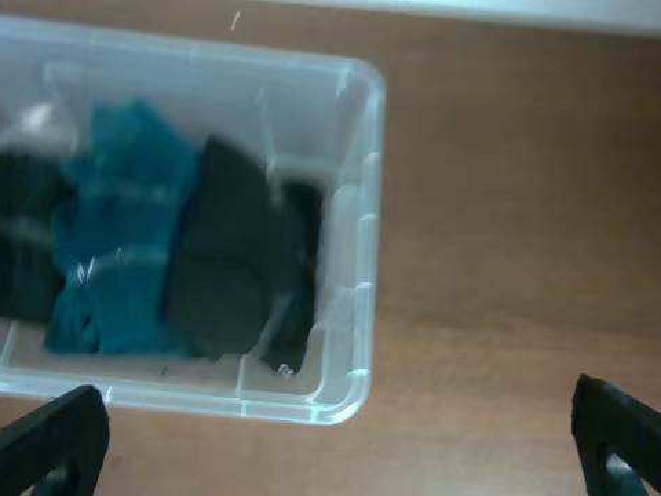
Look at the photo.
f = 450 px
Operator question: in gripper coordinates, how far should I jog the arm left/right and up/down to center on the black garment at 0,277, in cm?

left 26.8 cm and down 10.6 cm

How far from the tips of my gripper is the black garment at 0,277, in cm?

~38.3 cm

